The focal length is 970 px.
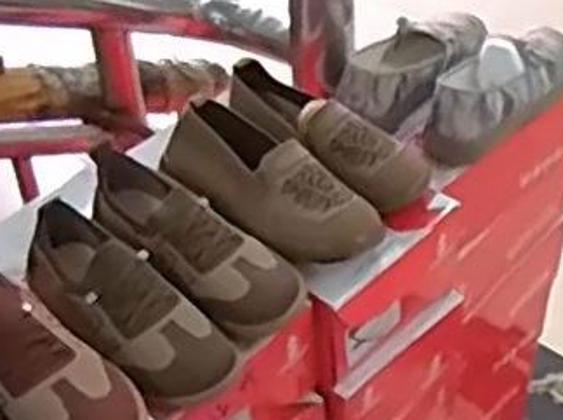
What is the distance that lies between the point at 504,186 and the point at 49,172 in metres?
0.527

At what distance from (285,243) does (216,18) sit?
1.389 feet

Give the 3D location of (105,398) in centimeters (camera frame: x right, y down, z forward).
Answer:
(-12.7, 13.6, 68.5)

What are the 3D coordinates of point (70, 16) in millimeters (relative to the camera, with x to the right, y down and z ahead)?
(-245, -225, 1121)

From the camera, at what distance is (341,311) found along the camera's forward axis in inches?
33.94

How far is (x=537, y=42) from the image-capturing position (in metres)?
1.109

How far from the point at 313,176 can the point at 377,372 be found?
8.27 inches

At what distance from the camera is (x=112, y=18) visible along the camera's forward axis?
3.792ft

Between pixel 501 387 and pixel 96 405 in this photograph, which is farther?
pixel 501 387

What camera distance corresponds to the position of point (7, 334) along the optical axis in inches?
26.84

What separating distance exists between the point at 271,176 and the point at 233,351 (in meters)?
0.187

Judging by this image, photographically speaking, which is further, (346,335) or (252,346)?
(346,335)

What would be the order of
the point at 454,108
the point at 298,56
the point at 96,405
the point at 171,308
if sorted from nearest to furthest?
the point at 96,405
the point at 171,308
the point at 454,108
the point at 298,56

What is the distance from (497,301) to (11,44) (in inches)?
74.97

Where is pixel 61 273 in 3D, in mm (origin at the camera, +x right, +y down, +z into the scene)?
(-188, 54, 815)

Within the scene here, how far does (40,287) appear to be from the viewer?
815 millimetres

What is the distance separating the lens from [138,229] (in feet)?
2.734

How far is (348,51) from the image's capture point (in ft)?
3.674

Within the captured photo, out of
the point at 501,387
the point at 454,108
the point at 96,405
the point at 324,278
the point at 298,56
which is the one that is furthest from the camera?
the point at 501,387

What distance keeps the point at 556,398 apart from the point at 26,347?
1184mm

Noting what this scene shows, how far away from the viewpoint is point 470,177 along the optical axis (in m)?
1.050

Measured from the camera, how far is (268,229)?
86.5 cm

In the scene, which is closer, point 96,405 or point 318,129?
point 96,405
